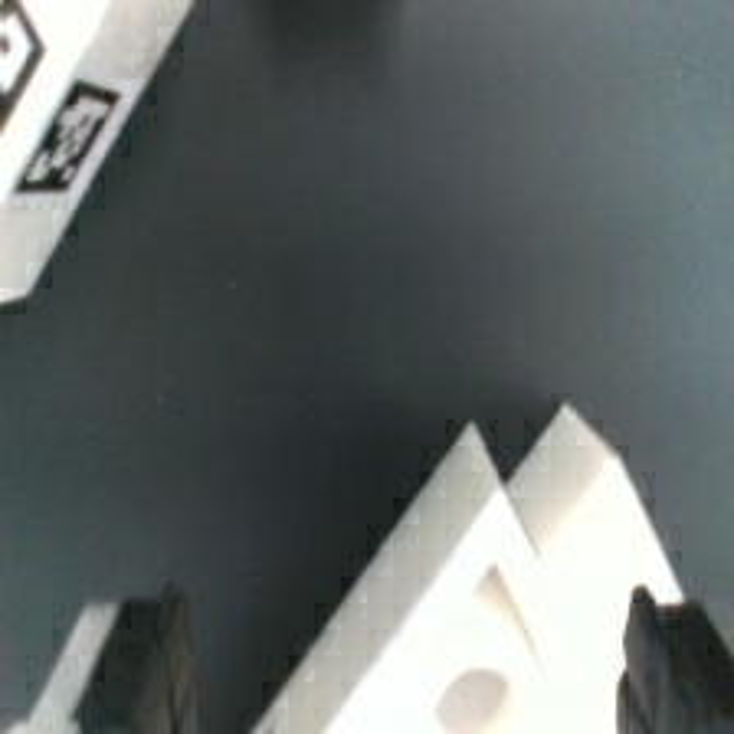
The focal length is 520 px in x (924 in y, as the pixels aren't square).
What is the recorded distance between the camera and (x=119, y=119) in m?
0.130

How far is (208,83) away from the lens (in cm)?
13.2

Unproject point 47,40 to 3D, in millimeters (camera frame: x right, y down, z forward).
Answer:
(-64, -35, 102)

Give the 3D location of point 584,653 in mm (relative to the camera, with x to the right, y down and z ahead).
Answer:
(47, 36, 114)

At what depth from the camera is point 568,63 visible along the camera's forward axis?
13.1 centimetres

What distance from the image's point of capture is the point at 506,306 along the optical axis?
13.7 centimetres

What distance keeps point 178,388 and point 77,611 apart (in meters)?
0.047

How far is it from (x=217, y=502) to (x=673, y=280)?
0.413ft

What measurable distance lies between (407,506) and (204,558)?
0.057 metres

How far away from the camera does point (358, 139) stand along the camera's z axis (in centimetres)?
13.3

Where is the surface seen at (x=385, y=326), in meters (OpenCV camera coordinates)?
(0.003, -0.005, 0.138)

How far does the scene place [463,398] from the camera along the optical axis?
139 millimetres

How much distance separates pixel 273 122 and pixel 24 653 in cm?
10.9

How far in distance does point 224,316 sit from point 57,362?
0.045 meters

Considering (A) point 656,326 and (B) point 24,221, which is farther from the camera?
(A) point 656,326

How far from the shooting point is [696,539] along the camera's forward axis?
143 millimetres

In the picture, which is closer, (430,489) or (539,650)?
(539,650)

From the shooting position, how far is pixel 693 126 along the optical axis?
0.434 feet

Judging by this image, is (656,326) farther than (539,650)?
Yes

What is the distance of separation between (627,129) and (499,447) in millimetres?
56

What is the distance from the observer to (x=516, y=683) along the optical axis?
0.116 m
